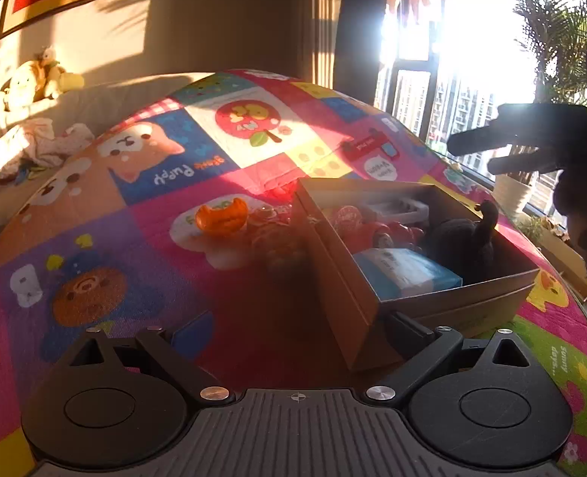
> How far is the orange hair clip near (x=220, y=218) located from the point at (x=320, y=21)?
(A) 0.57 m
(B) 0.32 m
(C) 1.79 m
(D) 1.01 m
D
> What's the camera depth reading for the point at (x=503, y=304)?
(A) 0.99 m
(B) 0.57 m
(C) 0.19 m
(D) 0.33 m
C
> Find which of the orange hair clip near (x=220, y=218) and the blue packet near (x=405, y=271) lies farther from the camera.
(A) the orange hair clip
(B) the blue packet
A
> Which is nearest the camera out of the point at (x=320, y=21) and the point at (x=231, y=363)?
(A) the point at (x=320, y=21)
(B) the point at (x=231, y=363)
B
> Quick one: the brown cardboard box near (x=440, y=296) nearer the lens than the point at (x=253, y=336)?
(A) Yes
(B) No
A
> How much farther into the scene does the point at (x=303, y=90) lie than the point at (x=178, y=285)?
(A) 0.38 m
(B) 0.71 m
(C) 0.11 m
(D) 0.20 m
A
